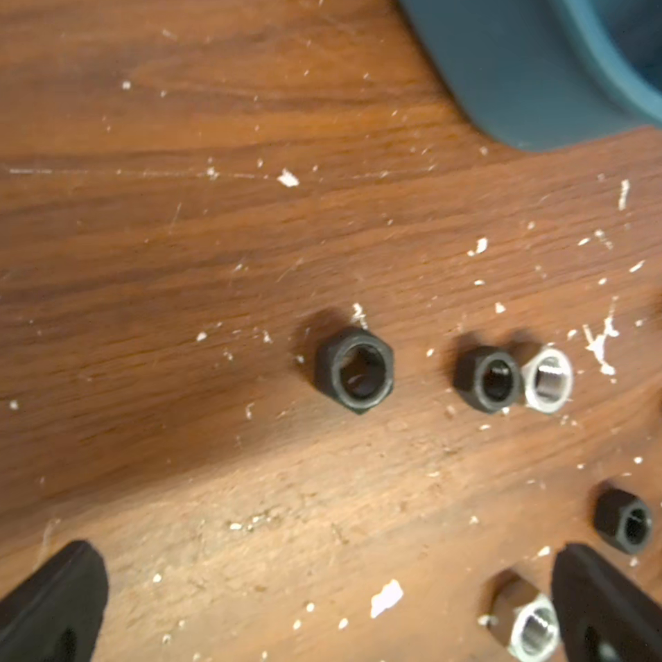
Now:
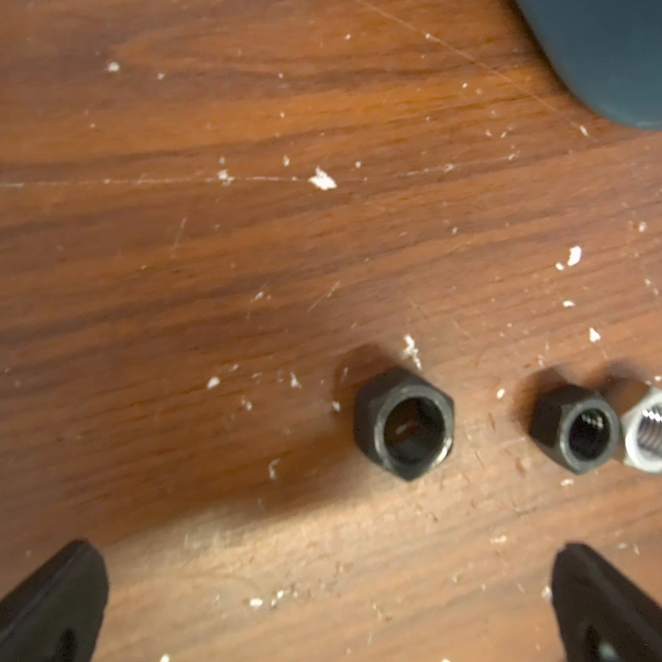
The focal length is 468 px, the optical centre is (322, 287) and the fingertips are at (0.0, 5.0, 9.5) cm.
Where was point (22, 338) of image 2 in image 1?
[45, 295]
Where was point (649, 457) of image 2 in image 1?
[545, 401]
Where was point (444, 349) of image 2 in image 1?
[385, 315]
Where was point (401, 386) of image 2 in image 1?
[352, 336]
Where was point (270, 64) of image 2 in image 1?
[247, 89]
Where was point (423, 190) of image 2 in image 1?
[365, 190]
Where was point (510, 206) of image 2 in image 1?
[431, 205]
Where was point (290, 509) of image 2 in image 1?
[263, 445]
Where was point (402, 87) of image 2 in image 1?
[347, 112]
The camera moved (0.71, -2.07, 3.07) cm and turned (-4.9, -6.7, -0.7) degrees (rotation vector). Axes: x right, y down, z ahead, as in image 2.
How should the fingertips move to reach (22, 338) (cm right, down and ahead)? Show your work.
In image 1: (45, 295)
Lens distortion: small
Corrected for the turn = (45, 295) rotated by (4.9, 6.7, 0.7) degrees = (114, 253)
Parallax in x = 114 − 22 = 92 px
Pixels from centre = 114 − 322 = -208 px
Depth = (focal length × move right − pixels from centre × move ahead) ÷ parallax = (468 × 0.71 − (-208) × 3.07) ÷ 92 = (332.28 − (-638.56)) ÷ 92 = 970.84 ÷ 92 = 10.6 cm
Right of the camera = (x − centre x) × depth ÷ focal length = (22 − 322) × 10.6 ÷ 468 = -6.8 cm
Down from the camera = (y − centre y) × depth ÷ focal length = (338 − 287) × 10.6 ÷ 468 = 1.2 cm
From the fingertips = (right, down, depth) − fingertips = (-6.8, 1.2, 10.6) − (0.0, 5.0, 9.5) = (-6.8, -3.8, 1.1) cm
If I closed now, would that point be between the fingertips? no
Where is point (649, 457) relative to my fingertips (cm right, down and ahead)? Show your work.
In image 1: (545, 401)
Lens distortion: small
Corrected for the turn = (545, 401) rotated by (4.9, 6.7, 0.7) degrees = (610, 369)
Parallax in y = 369 − 457 = -88 px
Pixels from centre = 369 − 287 = 82 px
Depth = (focal length × move down − pixels from centre × move ahead) ÷ parallax = (468 × (-2.07) − 82 × 3.07) ÷ (-88) = (-968.76 − 251.74) ÷ (-88) = -1220.5 ÷ (-88) = 13.9 cm
Right of the camera ≈ 9.7 cm
Down from the camera ≈ 4.7 cm
From the fingertips = (right, down, depth) − fingertips = (9.7, 4.7, 13.9) − (0.0, 5.0, 9.5) = (9.7, -0.3, 4.4) cm
If I closed now, would that point be between the fingertips? no
